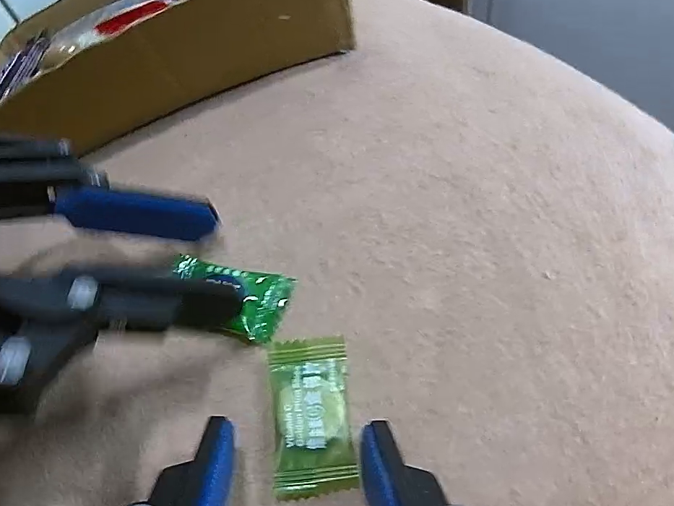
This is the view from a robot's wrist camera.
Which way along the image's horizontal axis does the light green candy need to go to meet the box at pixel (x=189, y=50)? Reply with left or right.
Left.
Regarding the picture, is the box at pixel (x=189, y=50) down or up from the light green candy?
Up.
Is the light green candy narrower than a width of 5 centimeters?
Yes.
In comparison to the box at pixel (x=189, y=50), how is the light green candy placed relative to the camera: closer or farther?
Closer.
